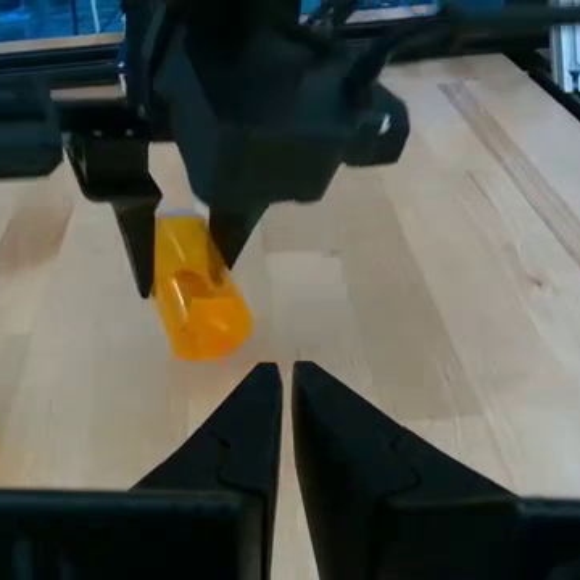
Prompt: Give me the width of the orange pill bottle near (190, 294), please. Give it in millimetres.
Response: 40

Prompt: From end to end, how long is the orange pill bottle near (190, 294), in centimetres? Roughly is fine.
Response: 8

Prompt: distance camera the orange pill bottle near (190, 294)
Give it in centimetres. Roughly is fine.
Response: 25

